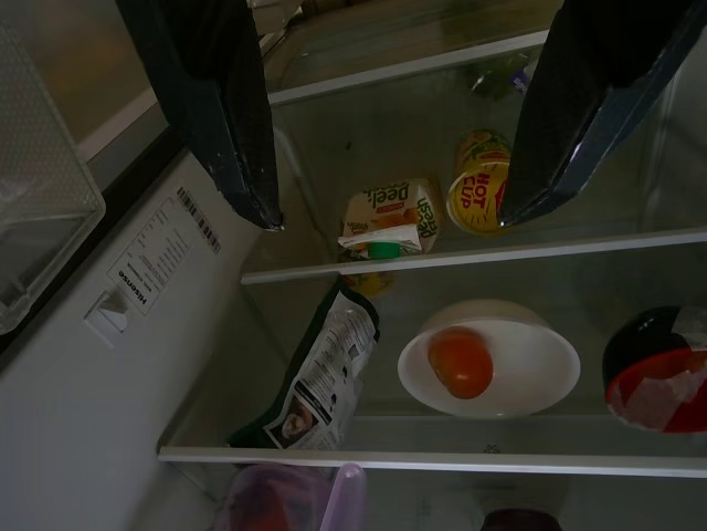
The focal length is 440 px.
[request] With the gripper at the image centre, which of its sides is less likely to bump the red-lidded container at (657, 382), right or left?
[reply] Left.
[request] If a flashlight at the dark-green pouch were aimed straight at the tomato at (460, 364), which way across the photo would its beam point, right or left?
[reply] Right.
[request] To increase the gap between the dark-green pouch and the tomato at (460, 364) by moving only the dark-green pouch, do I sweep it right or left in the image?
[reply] Left.
